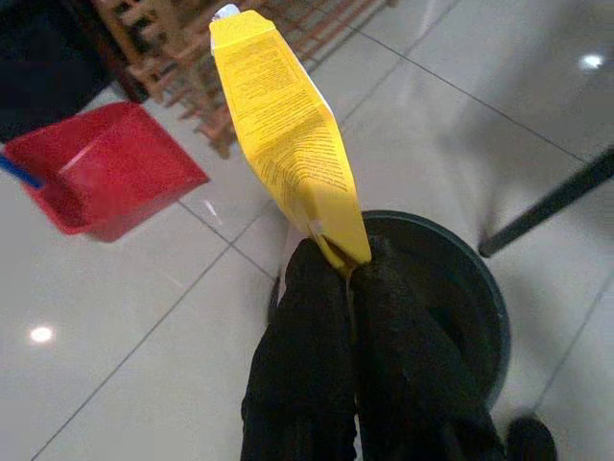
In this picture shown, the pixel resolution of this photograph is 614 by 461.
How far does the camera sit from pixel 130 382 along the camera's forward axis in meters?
0.63

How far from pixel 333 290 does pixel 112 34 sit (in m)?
0.73

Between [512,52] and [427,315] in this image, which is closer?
[427,315]

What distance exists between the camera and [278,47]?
166 millimetres

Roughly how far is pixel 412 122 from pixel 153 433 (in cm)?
71.6

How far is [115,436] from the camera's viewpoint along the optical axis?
0.60 meters

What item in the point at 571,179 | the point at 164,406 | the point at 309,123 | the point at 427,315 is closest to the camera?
the point at 427,315

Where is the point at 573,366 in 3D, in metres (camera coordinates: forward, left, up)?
(0.620, -0.426, -0.217)

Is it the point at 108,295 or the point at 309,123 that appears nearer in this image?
the point at 309,123

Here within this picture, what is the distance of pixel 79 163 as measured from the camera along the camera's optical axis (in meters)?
0.76

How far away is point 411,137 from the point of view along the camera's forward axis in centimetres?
76.2

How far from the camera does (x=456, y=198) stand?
71.1cm

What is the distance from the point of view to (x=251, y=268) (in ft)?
2.25

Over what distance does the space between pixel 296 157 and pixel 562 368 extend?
2.278 ft

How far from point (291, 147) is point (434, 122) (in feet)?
2.38

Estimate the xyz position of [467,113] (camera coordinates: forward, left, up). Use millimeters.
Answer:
(785, -323, 239)

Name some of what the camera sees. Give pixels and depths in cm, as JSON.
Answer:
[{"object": "yellow carton", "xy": [283, 133], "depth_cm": 13.1}]

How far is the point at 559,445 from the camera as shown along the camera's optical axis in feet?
1.92
